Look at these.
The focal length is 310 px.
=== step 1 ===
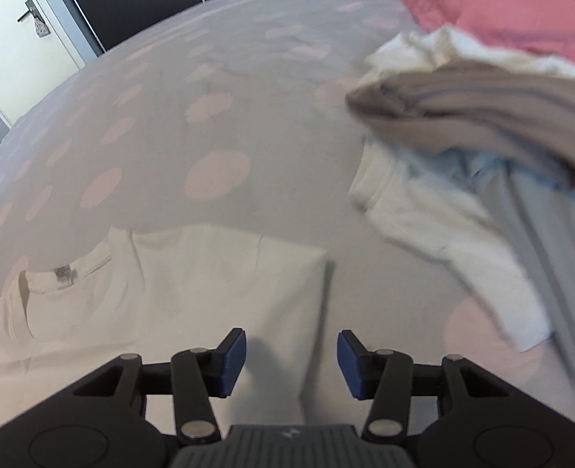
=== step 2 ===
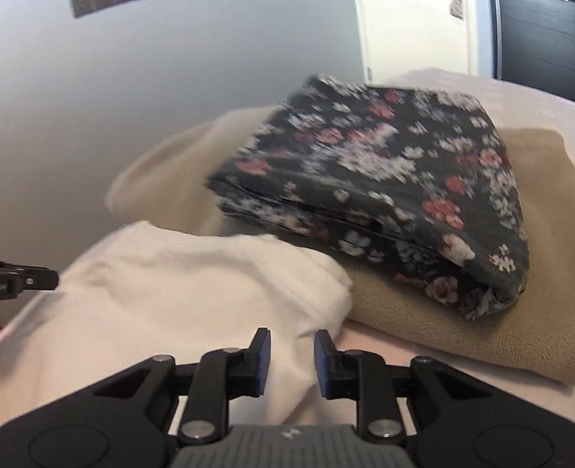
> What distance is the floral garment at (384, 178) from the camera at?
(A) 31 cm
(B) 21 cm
B
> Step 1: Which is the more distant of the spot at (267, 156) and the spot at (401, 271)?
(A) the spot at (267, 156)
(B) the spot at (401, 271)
A
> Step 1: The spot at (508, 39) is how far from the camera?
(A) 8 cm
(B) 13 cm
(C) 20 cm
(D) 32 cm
D
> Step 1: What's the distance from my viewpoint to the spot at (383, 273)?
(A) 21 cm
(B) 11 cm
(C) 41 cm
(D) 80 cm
A
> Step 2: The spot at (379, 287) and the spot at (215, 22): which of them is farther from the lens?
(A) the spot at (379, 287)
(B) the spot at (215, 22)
B
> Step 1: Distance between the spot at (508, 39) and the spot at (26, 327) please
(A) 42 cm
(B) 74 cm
B
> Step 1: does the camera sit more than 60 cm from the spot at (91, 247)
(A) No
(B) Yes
A
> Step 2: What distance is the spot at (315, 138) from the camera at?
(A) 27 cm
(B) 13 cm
A
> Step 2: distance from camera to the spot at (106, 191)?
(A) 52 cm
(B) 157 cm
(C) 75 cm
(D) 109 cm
D
